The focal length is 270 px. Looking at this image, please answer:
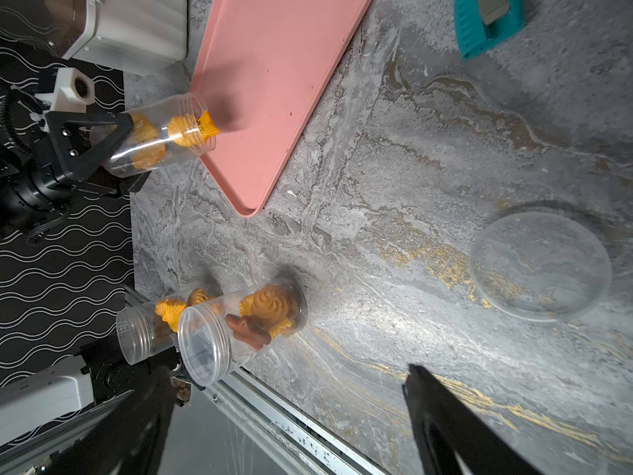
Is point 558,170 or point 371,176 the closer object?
point 558,170

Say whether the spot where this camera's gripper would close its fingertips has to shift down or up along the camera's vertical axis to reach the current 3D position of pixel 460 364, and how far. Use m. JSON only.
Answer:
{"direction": "down", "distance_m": 0.041}

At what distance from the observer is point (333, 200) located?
0.267 meters

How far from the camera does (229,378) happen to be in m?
0.407

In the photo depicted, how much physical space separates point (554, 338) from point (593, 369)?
2.1cm

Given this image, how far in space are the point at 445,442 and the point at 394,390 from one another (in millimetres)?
181

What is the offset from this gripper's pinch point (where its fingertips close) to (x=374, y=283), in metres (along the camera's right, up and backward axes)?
(0.061, 0.010, -0.154)

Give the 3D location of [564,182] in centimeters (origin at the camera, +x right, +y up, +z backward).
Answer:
(14.7, 3.1, -17.3)

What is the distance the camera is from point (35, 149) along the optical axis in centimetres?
25.8

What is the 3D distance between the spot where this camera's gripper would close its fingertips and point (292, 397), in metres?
0.272

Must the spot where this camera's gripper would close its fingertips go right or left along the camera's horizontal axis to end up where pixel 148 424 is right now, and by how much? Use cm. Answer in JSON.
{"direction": "left", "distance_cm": 3.8}

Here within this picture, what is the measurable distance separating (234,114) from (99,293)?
603mm

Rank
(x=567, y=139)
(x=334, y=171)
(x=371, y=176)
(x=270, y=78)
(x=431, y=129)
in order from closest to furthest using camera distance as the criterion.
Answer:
(x=567, y=139), (x=431, y=129), (x=371, y=176), (x=334, y=171), (x=270, y=78)

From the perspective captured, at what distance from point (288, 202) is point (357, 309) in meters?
0.132

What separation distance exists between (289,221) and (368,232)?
0.097m

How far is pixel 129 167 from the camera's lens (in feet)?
0.980

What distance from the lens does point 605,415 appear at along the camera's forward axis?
0.570 feet

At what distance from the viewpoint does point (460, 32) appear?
183mm

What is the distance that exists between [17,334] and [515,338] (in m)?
0.853

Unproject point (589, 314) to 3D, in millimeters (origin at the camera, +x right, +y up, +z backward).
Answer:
(159, -42, -173)

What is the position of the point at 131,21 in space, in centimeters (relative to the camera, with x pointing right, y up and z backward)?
(-24.0, 26.2, -31.9)

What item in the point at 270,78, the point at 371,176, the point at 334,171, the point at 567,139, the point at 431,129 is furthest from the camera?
the point at 270,78

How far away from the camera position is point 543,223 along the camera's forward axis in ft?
0.589

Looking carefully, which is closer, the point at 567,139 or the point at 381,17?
the point at 567,139

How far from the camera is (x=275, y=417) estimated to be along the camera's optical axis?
350 millimetres

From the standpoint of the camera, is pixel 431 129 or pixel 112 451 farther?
pixel 431 129

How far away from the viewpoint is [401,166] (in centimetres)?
22.6
